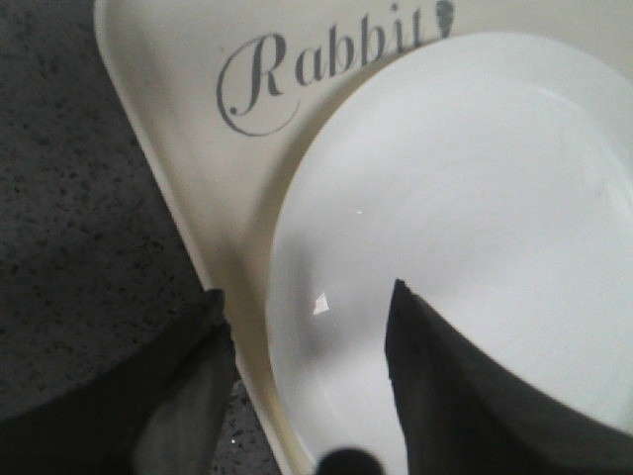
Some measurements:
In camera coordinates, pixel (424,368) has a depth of 0.097 metres.
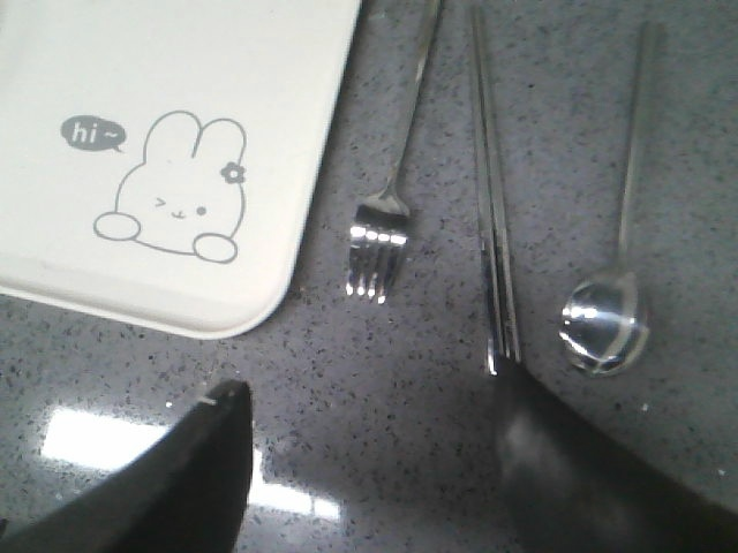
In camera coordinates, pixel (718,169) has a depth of 0.270 metres.
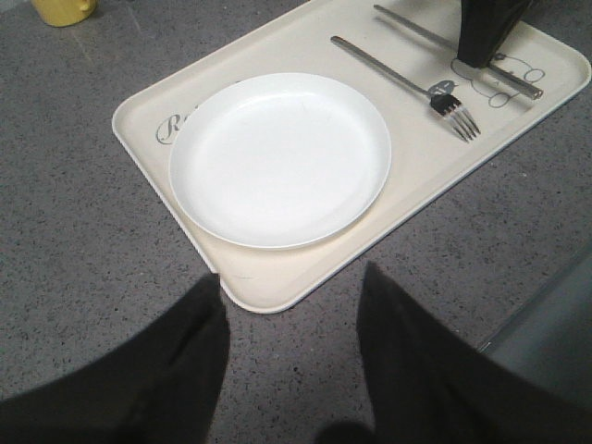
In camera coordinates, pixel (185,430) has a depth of 0.084 metres.
